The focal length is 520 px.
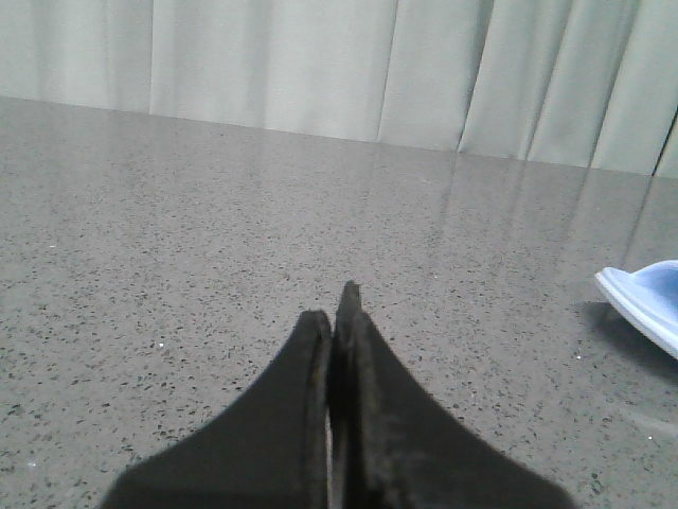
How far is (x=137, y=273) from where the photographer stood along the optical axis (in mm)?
320

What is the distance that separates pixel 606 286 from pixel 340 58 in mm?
493

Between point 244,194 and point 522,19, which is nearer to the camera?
point 244,194

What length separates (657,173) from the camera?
30.00 inches

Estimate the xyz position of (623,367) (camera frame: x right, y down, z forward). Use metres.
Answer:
(0.157, 0.076, 0.290)

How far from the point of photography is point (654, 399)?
268 mm

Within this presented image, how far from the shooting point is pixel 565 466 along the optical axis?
8.58 inches

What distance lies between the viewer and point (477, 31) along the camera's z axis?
683mm

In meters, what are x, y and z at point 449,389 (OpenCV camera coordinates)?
(0.053, 0.077, 0.253)

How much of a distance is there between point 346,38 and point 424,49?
0.10 metres

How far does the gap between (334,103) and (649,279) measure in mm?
488

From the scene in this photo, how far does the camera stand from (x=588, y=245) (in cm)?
46.2

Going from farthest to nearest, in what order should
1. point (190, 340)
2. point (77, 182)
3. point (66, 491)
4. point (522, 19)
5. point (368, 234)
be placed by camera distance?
point (522, 19)
point (77, 182)
point (368, 234)
point (190, 340)
point (66, 491)

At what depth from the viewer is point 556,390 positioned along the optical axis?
26.4cm

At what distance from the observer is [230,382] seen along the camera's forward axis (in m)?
0.24

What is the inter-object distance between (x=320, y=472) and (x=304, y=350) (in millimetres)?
29

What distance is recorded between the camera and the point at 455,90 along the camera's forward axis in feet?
2.33

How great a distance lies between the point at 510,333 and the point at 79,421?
0.23 m

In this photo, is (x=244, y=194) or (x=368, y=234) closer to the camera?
(x=368, y=234)

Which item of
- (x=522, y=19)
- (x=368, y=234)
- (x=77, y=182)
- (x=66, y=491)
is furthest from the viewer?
(x=522, y=19)

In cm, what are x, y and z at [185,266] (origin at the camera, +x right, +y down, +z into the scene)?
(-9.9, 2.3, 33.5)

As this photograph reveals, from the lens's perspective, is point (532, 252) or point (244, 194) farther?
point (244, 194)

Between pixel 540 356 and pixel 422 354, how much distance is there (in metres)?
0.07
